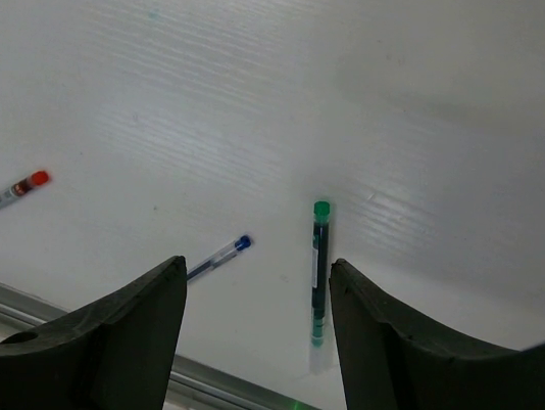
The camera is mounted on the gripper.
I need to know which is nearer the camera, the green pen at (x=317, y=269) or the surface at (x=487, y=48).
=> the surface at (x=487, y=48)
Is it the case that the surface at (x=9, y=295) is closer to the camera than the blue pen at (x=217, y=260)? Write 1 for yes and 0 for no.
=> 0
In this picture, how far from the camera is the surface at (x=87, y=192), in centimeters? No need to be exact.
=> roughly 28 cm
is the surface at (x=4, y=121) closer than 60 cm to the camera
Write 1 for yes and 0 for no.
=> 1
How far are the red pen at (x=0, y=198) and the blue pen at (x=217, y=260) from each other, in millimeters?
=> roughly 170 mm
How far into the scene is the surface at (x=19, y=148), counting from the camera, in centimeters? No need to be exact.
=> roughly 28 cm
